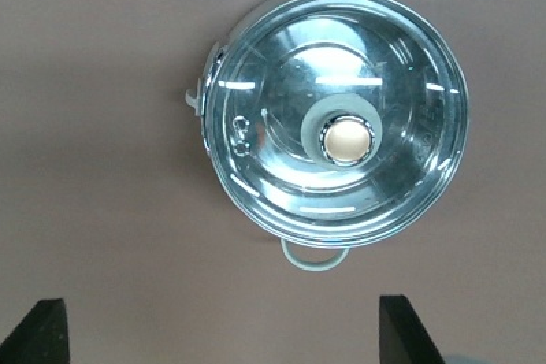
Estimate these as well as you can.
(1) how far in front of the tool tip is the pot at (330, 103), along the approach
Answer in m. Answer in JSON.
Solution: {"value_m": 0.289}
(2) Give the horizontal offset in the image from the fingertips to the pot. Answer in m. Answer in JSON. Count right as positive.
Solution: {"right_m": 0.073}
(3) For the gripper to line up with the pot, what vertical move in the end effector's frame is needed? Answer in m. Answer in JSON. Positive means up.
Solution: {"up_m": 0.035}
